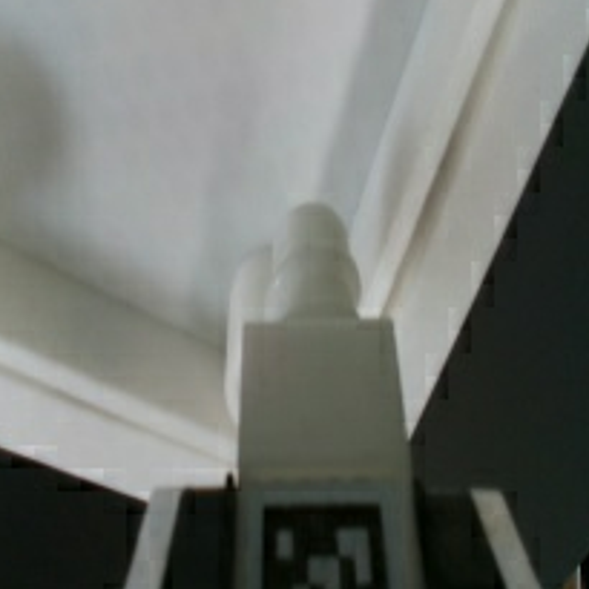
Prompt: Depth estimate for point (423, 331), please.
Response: around 14.8 cm

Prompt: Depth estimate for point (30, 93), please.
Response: around 14.1 cm

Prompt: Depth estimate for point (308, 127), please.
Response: around 15.1 cm

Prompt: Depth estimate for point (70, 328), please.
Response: around 15.3 cm

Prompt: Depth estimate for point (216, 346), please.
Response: around 17.8 cm

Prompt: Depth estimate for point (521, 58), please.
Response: around 11.1 cm

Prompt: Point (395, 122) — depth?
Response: around 14.3 cm

